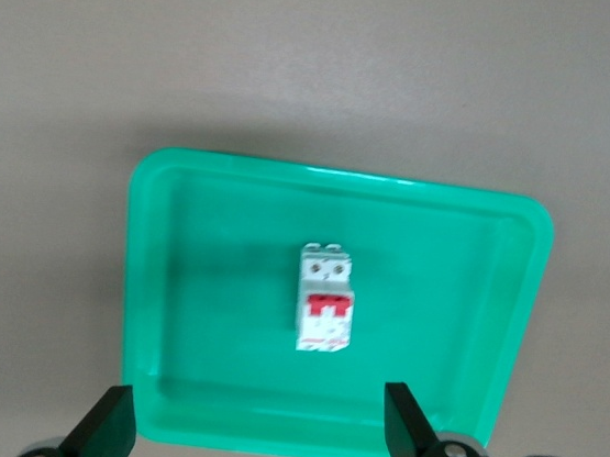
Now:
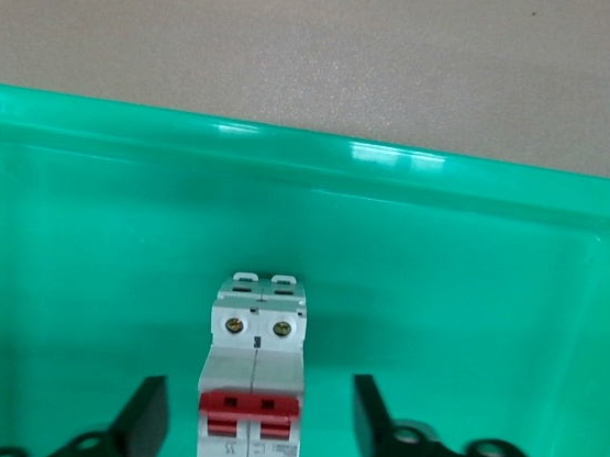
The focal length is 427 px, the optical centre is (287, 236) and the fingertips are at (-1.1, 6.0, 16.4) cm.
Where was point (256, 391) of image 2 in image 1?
[332, 295]
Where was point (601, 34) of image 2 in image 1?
[500, 115]
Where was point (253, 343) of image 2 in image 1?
[324, 276]
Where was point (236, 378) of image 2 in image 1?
[321, 290]
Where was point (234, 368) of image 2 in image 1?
[318, 286]
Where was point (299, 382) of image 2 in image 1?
[350, 291]
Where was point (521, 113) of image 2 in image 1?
[458, 156]
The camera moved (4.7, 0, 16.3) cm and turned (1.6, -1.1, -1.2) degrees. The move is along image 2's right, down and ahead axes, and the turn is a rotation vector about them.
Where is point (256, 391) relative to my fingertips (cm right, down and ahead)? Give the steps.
Same point in image 1: (332, 295)
Lens distortion: small
With the camera's turn undone = (332, 295) rotated by (-1.6, 1.1, 1.2) degrees = (339, 308)
Shift in x = 339 - 256 = 83 px
Pixels from centre = 339 - 287 = 52 px
Depth = (focal length * move right - pixels from centre * move ahead) / shift = (427 * 4.7 - 52 * 16.3) / 83 = (2006.9 - 847.6) / 83 = 1159.3 / 83 = 14.0 cm
Right of the camera = (x - centre x) * depth / focal length = (256 - 287) * 14.0 / 427 = -1.0 cm
Down from the camera = (y - centre y) * depth / focal length = (391 - 236) * 14.0 / 427 = 5.1 cm
From the fingertips = (right, down, depth) - fingertips = (-1.0, 5.1, 14.0) - (-1.1, 6.0, 16.4) = (0.1, -0.9, -2.4) cm
Between the fingers? maybe
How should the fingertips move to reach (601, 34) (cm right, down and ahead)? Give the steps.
Same point in image 1: (500, 115)
Lens distortion: small
With the camera's turn undone = (500, 115) rotated by (-1.6, 1.1, 1.2) degrees = (511, 131)
Shift in y = 131 - 34 = 97 px
Pixels from centre = 131 - 236 = -105 px
Depth = (focal length * move down - pixels from centre * move ahead) / shift = (427 * 0 - (-105) * 16.3) / 97 = (0 - (-1711.5)) / 97 = 1711.5 / 97 = 17.6 cm
Right of the camera ≈ 13.1 cm
Down from the camera ≈ -8.4 cm
From the fingertips = (right, down, depth) - fingertips = (13.1, -8.4, 17.6) - (-1.1, 6.0, 16.4) = (14.2, -14.4, 1.2) cm
Between the fingers? no
